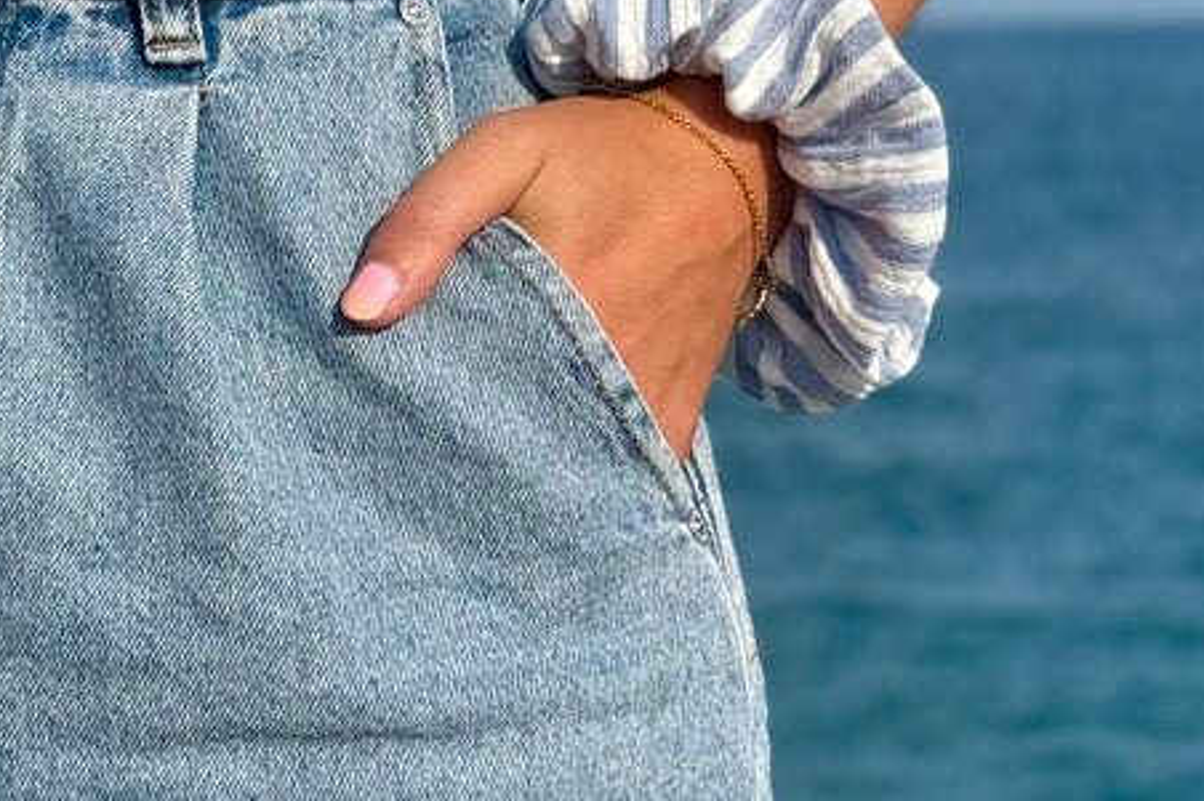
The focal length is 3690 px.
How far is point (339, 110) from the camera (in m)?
0.84
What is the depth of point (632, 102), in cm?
88.4
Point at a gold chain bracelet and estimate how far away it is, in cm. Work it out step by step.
Location: (757, 222)
Edges: (640, 89), (771, 288)
Apparent size = sqrt((771 - 640)**2 + (288 - 89)**2) = 238 px
Physical size ~ 6.0 cm
Distance = focal length * physical size / apparent size = 3690 * 6.0 / 238 = 93.0 cm
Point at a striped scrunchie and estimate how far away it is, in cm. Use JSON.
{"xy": [813, 110], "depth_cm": 88.8}
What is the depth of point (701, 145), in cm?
88.3
